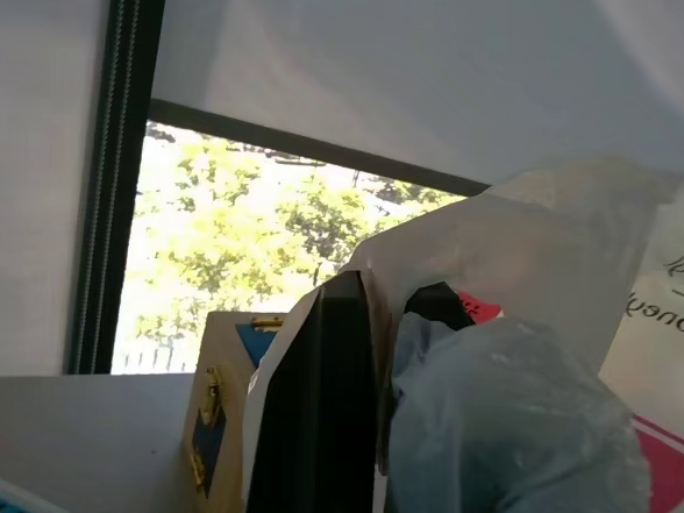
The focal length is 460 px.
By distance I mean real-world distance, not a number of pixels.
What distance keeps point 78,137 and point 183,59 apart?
0.157 meters

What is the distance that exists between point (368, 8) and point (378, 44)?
45 mm

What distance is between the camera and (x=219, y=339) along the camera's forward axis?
1.243ft

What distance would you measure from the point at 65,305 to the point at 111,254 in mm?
92

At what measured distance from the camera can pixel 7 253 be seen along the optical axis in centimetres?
56.0

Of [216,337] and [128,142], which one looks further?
[128,142]

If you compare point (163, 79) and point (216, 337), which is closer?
point (216, 337)

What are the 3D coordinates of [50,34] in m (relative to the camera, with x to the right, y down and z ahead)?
(-0.303, -0.232, 0.469)

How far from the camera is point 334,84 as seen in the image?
0.598 meters

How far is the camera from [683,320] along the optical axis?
0.127 meters

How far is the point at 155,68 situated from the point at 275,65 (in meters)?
0.142

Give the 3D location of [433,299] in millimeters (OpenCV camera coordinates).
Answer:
(15, 7, 77)

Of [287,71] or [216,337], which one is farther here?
[287,71]

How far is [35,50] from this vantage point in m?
0.472

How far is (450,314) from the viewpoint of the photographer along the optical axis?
7.4 centimetres

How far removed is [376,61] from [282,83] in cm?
12.8

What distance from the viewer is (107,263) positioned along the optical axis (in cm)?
63.3

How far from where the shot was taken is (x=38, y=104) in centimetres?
50.3

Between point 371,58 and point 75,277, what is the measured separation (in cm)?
49.6

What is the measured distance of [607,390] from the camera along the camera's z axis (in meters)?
0.077

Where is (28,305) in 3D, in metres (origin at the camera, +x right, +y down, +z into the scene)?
(-0.413, 0.065, 0.591)
